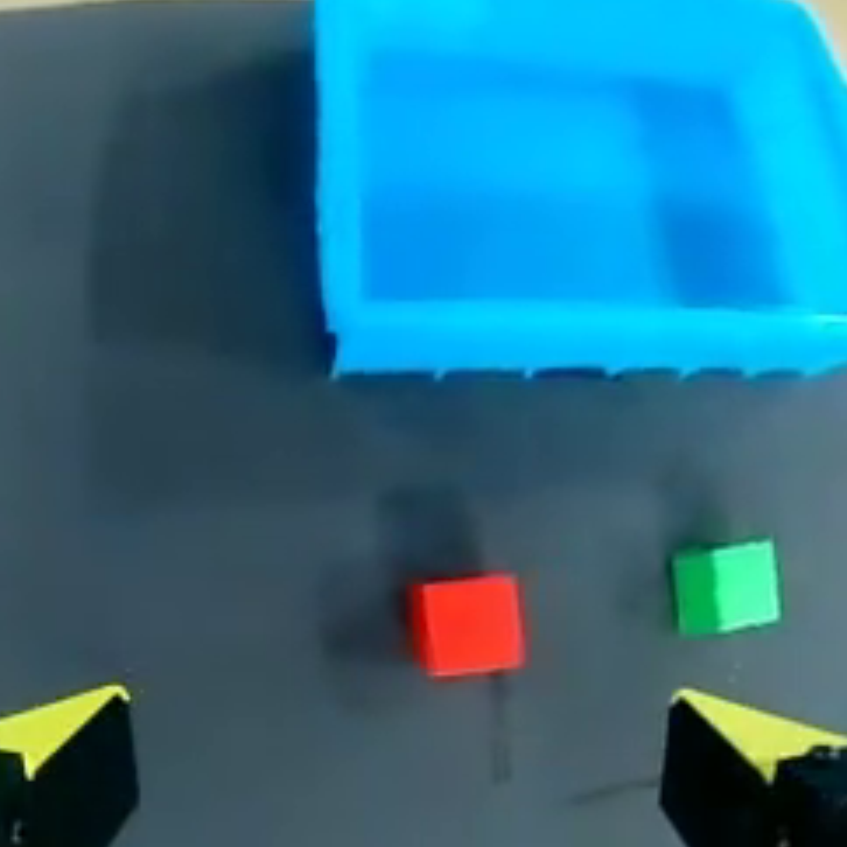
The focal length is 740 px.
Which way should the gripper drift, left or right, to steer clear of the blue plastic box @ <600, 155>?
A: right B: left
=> B
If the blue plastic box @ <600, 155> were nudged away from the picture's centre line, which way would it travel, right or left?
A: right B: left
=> A
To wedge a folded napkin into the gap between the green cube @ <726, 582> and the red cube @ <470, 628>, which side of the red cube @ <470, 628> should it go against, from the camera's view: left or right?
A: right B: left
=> A
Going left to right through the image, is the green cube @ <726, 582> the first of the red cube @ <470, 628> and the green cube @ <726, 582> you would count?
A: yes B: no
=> B
